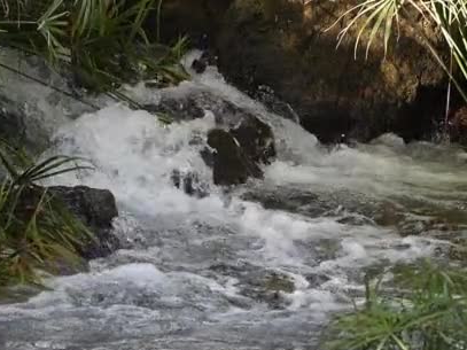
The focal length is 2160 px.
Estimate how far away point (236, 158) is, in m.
10.901
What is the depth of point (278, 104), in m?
12.293
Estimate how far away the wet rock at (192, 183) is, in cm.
1048.4
